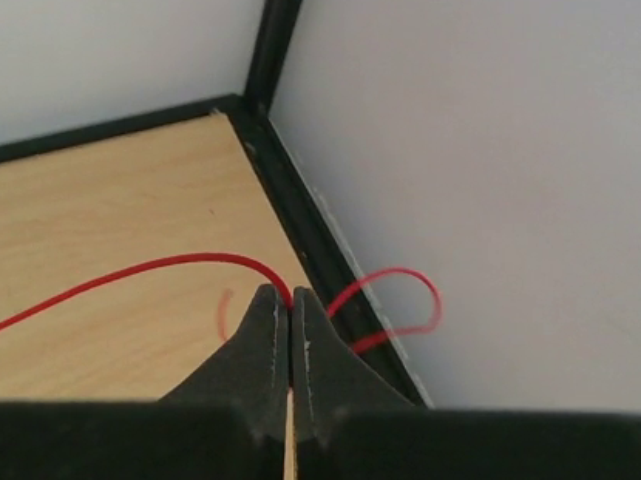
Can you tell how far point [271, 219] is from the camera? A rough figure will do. Approx. 64 centimetres.
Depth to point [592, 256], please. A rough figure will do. Approx. 40 centimetres.
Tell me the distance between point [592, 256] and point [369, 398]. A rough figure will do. Approx. 36 centimetres.
